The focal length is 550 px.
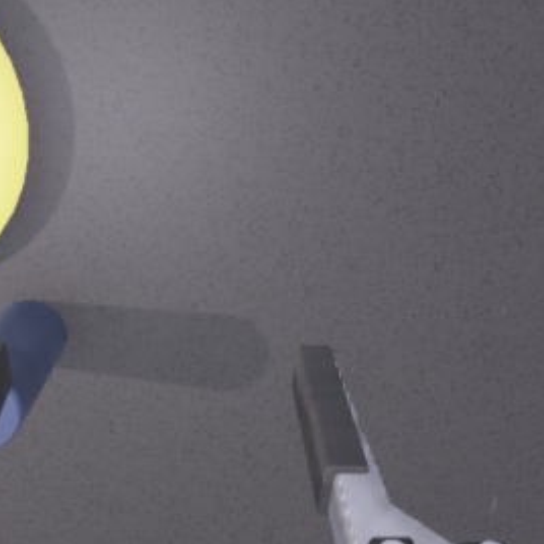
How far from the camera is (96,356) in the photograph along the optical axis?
0.301m

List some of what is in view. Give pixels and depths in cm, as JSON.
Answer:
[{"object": "cylinder", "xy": [29, 356], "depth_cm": 24.2}]

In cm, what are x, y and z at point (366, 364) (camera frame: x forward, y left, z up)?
(31.9, -4.9, -5.1)

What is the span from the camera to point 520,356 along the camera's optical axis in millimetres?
326

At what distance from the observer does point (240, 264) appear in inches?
11.52

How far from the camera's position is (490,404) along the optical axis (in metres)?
0.335

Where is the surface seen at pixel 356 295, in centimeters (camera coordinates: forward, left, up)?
(30.5, -4.2, -1.2)

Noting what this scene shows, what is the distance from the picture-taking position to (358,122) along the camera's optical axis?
0.276 meters

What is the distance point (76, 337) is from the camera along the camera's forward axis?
296 millimetres

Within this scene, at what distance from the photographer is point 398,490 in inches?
13.71

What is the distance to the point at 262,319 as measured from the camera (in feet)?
0.997
